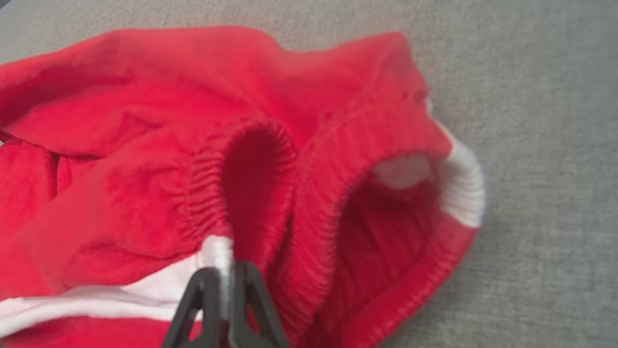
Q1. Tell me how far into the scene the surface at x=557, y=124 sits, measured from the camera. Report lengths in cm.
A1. approximately 14.3 centimeters

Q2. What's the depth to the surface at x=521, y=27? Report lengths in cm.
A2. approximately 16.3 centimeters

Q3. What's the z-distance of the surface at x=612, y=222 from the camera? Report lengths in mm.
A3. approximately 126 millimeters

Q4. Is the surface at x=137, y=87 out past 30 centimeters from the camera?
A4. nope

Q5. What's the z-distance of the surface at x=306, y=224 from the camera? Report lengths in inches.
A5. approximately 4.6 inches

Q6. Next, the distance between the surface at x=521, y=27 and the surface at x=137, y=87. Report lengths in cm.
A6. approximately 14.1 centimeters

